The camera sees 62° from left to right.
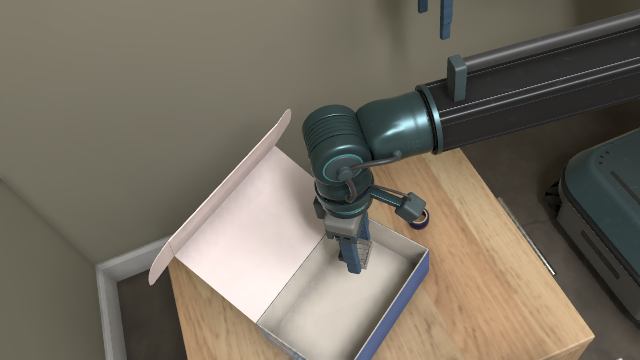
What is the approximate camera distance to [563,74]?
1.766 feet

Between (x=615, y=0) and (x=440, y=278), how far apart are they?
1.119m

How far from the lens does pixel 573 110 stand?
1.849 ft

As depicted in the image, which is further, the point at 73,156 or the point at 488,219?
the point at 73,156

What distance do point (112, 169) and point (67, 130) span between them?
6.29 inches

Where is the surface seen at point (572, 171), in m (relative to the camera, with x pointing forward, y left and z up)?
(1.339, -0.630, 0.021)

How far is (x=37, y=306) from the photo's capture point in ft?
3.743

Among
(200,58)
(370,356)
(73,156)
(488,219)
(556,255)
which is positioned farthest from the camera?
(556,255)

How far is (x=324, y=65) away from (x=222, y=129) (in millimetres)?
295

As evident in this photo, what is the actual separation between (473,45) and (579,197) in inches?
18.52

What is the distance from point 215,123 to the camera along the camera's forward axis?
1303mm

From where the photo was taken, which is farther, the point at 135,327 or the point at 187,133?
the point at 135,327

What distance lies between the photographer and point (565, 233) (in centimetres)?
147.6

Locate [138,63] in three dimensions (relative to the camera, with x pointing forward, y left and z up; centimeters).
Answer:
(110.8, 37.4, 24.0)

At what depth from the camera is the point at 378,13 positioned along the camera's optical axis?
48.37 inches

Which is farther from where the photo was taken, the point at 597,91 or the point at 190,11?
the point at 190,11

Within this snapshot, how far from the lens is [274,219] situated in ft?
2.631

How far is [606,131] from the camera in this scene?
1.650 m

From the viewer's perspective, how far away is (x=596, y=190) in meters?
1.271

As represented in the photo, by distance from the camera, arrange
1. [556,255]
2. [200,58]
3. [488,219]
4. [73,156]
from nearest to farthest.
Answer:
[488,219] < [200,58] < [73,156] < [556,255]

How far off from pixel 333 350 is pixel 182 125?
2.327 feet

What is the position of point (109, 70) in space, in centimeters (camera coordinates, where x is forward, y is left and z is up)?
(109.6, 43.0, 22.4)

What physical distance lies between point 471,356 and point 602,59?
0.426 m
